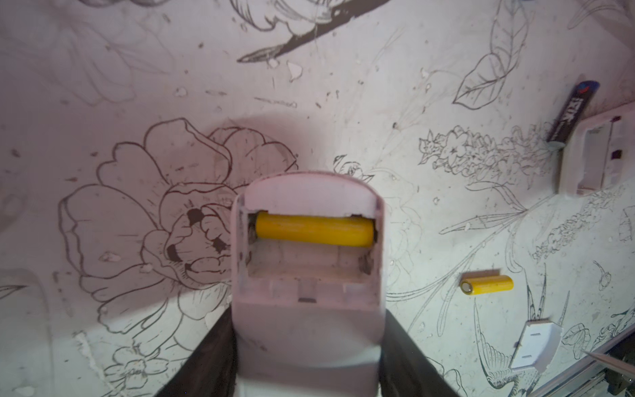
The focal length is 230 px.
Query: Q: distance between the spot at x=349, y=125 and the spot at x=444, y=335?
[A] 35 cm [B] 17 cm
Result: B
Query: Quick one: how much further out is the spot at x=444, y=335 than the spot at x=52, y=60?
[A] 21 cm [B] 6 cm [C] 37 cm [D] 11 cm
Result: D
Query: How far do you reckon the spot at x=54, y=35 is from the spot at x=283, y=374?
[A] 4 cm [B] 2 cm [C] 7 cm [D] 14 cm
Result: D
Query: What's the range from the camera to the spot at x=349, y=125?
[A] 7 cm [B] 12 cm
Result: B
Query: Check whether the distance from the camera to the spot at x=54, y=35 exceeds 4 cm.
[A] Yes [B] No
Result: A
